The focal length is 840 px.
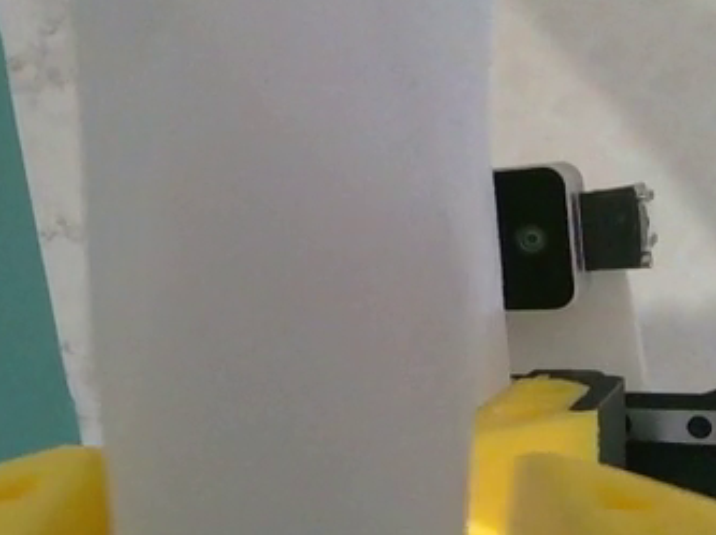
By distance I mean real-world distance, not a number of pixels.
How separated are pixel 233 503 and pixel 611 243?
0.178 m

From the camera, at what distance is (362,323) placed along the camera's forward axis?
0.090 meters

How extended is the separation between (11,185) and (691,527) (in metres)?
0.461

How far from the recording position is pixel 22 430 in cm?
44.2

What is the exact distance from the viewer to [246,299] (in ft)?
0.285

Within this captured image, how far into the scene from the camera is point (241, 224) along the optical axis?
0.086 m

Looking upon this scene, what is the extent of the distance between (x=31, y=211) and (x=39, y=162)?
3.5cm

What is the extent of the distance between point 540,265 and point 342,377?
16.2 cm

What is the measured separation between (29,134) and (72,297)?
102 mm

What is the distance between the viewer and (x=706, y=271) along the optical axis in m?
0.647

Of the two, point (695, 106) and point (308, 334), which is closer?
point (308, 334)

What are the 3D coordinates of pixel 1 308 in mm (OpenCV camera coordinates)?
(-192, 22, 443)

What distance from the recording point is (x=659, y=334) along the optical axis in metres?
0.662

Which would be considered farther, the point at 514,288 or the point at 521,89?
the point at 521,89

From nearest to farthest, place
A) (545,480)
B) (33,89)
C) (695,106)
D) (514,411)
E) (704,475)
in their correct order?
(545,480) → (514,411) → (704,475) → (33,89) → (695,106)

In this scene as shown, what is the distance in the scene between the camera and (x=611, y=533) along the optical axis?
7.4 centimetres

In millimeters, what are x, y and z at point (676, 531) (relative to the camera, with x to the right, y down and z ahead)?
(27, 23, 75)

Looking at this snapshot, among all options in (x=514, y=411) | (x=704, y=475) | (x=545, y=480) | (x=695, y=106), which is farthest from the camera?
(x=695, y=106)

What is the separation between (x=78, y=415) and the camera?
0.491 m

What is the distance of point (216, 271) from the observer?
3.41 inches

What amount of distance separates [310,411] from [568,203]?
16.7 cm

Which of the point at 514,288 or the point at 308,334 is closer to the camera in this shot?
the point at 308,334

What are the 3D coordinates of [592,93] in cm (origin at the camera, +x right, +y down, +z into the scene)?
(17.9, -13.4, 65.2)
